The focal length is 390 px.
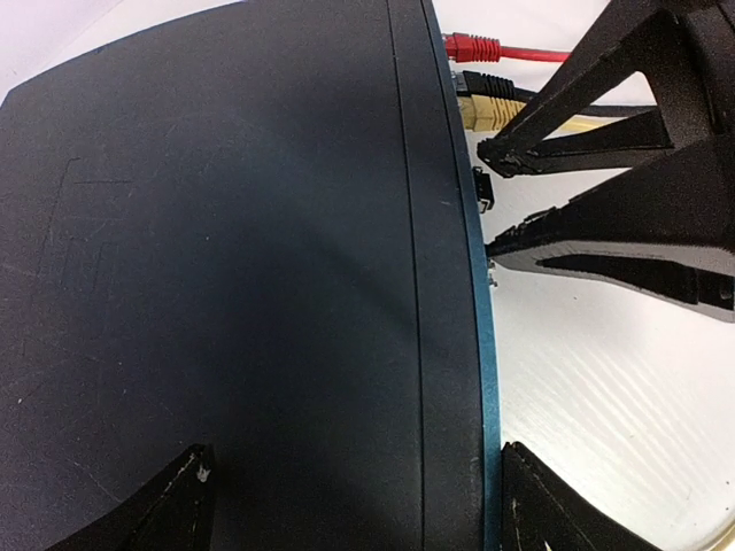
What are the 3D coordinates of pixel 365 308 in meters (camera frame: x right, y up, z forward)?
(0.003, -0.011, 0.105)

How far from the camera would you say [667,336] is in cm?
12.7

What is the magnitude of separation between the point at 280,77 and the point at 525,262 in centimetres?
11.2

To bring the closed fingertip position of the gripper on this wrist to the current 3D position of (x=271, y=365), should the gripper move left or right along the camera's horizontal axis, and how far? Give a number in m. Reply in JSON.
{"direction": "left", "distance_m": 0.023}

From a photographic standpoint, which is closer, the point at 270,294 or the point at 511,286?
the point at 270,294

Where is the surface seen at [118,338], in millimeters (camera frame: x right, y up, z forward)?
(-78, -23, 112)

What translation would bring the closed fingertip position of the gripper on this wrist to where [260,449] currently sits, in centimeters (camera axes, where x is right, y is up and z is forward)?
(-2.6, 0.4, 0.3)

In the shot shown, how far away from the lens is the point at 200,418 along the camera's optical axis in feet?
0.329

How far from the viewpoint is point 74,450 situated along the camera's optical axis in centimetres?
10.1

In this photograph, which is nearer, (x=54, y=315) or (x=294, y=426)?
(x=294, y=426)

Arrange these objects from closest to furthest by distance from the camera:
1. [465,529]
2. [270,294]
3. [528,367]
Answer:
[465,529] < [270,294] < [528,367]

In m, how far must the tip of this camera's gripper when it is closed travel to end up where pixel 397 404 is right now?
0.021

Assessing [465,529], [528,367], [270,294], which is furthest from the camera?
[528,367]

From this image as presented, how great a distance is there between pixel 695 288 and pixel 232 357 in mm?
129

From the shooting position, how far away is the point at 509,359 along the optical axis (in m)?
0.135

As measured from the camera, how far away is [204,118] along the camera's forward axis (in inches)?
5.39

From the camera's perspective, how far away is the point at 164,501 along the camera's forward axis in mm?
66

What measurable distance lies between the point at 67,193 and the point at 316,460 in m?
0.150

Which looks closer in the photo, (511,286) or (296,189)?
(296,189)

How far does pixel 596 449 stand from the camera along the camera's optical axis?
4.64 inches

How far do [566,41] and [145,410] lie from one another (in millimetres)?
278

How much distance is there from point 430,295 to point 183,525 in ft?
0.286

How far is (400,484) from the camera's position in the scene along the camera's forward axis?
0.292ft

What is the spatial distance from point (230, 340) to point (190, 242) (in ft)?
0.118

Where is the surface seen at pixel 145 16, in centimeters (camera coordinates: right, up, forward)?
(-18.3, 21.8, 25.6)

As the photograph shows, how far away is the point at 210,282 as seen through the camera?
0.113 meters

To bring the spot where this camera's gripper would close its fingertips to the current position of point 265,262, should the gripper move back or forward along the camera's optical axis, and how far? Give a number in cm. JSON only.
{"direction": "forward", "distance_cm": 2.0}
